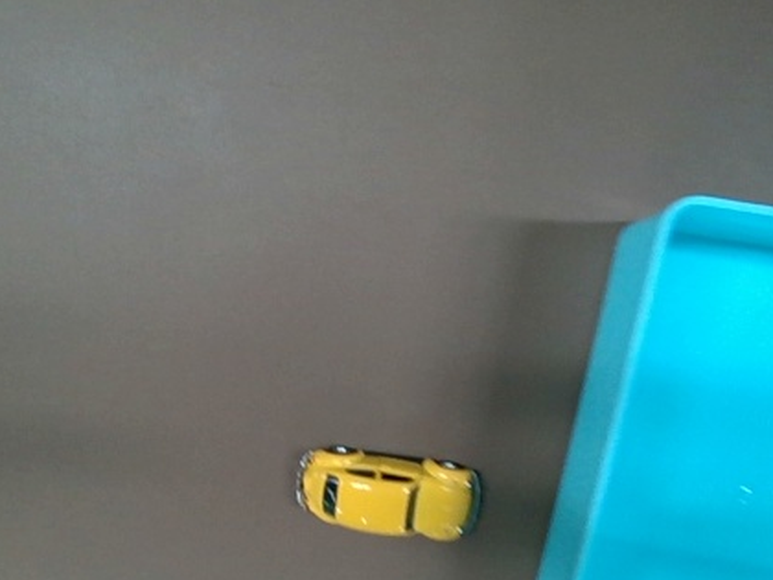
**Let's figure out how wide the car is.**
Around 0.048 meters.

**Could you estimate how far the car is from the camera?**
Around 0.423 meters.

